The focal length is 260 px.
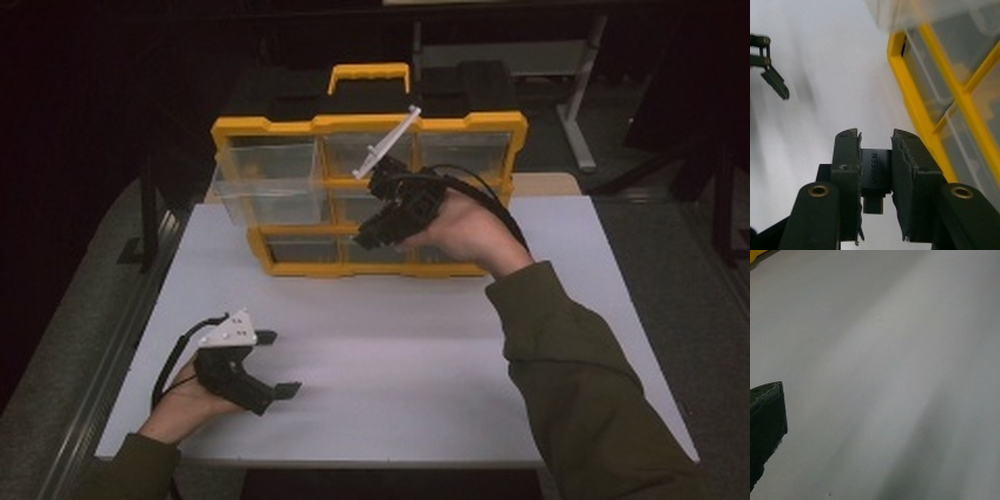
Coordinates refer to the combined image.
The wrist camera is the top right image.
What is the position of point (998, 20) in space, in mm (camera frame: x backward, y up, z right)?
(-162, 63, 73)

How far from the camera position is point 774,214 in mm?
293

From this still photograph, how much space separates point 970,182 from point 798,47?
301 mm

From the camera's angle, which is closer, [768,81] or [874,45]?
[768,81]

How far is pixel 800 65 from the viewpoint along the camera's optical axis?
14.74 inches

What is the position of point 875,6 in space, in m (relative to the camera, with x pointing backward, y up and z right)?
(-0.121, 0.055, 0.000)

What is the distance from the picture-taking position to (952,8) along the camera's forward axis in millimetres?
135

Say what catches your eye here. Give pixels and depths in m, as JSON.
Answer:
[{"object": "small black block", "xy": [875, 169], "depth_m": 0.089}]

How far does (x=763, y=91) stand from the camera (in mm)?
353

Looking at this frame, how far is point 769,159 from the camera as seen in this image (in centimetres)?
31.7

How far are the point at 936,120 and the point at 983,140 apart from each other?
91 mm

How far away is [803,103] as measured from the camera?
35.1cm

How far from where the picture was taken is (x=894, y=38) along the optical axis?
33.9cm

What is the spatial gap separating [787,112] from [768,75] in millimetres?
78

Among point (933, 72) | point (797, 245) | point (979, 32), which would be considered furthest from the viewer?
point (933, 72)

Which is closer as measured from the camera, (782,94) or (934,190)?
(934,190)

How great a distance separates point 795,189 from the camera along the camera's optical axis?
30.5cm

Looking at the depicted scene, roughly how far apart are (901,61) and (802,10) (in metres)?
0.195
